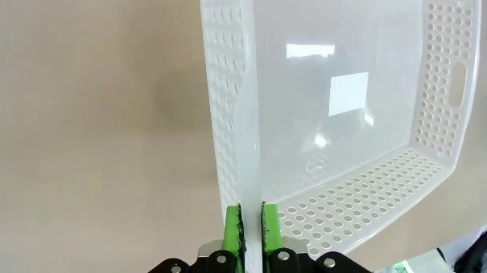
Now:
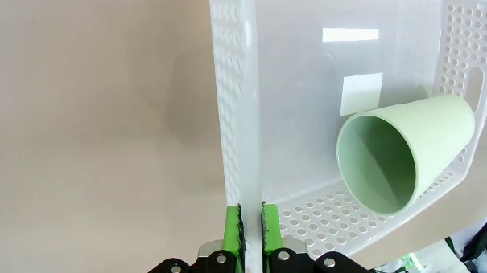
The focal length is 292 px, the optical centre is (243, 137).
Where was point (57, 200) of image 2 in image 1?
[71, 189]
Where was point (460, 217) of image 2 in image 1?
[454, 224]
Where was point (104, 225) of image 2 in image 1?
[116, 216]
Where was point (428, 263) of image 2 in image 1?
out of view
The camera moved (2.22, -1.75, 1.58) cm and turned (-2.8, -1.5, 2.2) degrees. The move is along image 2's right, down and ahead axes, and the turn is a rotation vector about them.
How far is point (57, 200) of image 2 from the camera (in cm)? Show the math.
Match in image 1: (71, 189)
Lens distortion: too large to triangulate
Depth ≈ 25.1 cm
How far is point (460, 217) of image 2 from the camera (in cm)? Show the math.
Match in image 1: (454, 224)
Lens distortion: too large to triangulate
Depth ≈ 44.9 cm
